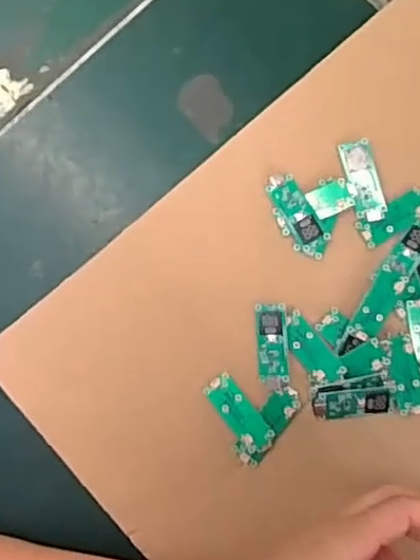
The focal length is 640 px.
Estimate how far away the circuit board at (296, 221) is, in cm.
39.6
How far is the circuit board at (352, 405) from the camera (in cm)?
38.8
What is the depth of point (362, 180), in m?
0.394
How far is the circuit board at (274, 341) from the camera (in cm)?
39.0
